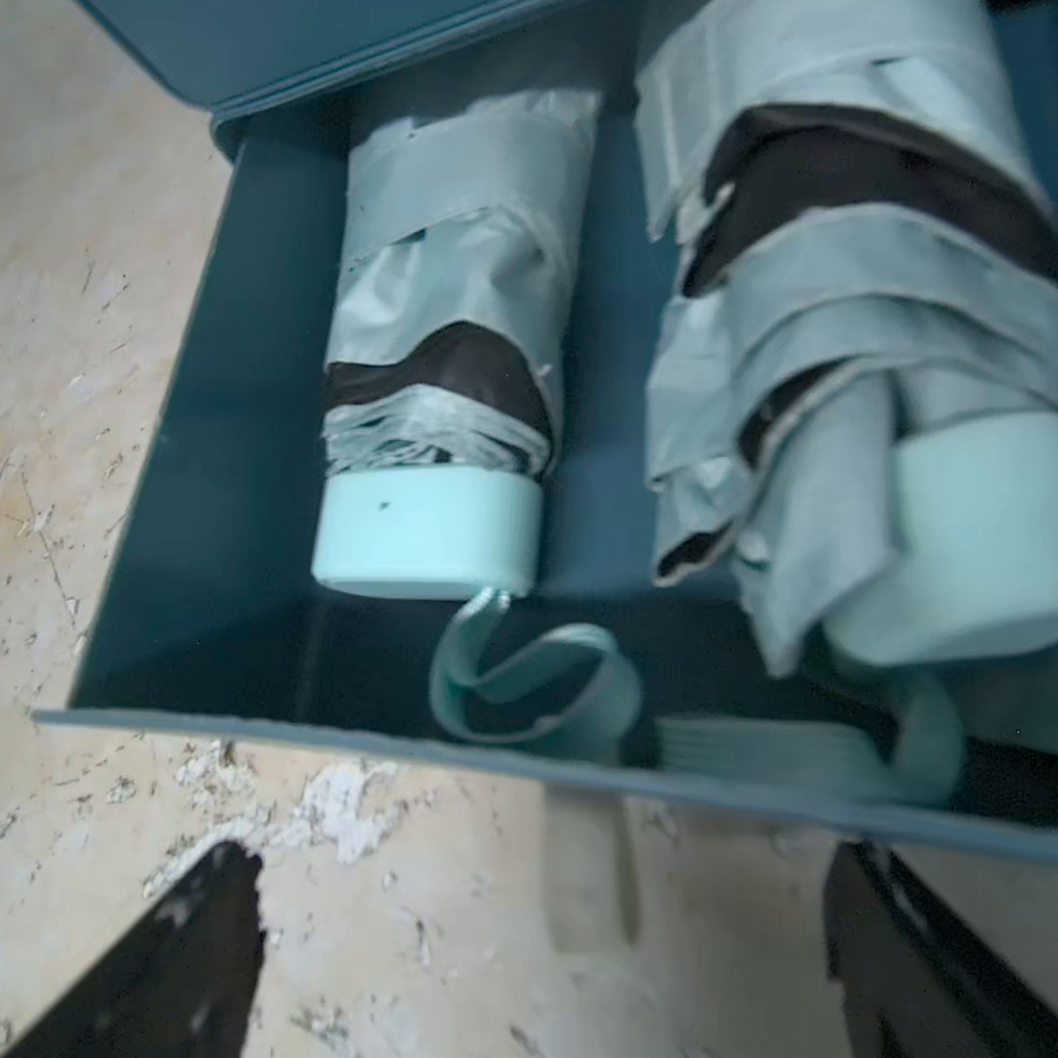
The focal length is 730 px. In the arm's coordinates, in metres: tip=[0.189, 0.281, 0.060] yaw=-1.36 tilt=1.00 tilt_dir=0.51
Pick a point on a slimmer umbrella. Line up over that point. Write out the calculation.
Slimmer umbrella: pixel (453, 285)
Where the gripper would land: (639, 877)
Error right in the image: about -0.020 m
Error up in the image: about 0.106 m
Image right, in the arm's axes = (cos(yaw), sin(yaw)) = (cos(-1.36), sin(-1.36)) = (0.209, -0.978)
Image up, in the arm's axes = (-sin(yaw), cos(yaw)) = (0.978, 0.209)
Move = error right * image right + error up * image up = -0.020 * (0.209, -0.978) + 0.106 * (0.978, 0.209) = (0.099, 0.042) m
New position = tip + move = (0.189, 0.281) + (0.099, 0.042) = (0.288, 0.323) m
Distance to move = sqrt(0.099^2 + 0.042^2) = 0.108 m
Lined up before moving (within 0.02 m)? 0.108 >= 0.02, so no
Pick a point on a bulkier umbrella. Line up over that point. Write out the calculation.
Bulkier umbrella: pixel (858, 285)
Where the gripper would land: (639, 877)
Error right in the image: about 0.053 m
Error up in the image: about 0.067 m
Image right, in the arm's axes = (cos(yaw), sin(yaw)) = (cos(-1.36), sin(-1.36)) = (0.209, -0.978)
Image up, in the arm's axes = (-sin(yaw), cos(yaw)) = (0.978, 0.209)
Move = error right * image right + error up * image up = 0.053 * (0.209, -0.978) + 0.067 * (0.978, 0.209) = (0.077, -0.038) m
New position = tip + move = (0.189, 0.281) + (0.077, -0.038) = (0.266, 0.243) m
Distance to move = sqrt(0.077^2 + (-0.038)^2) = 0.086 m
Lined up before moving (within 0.02 m)? 0.086 >= 0.02, so no
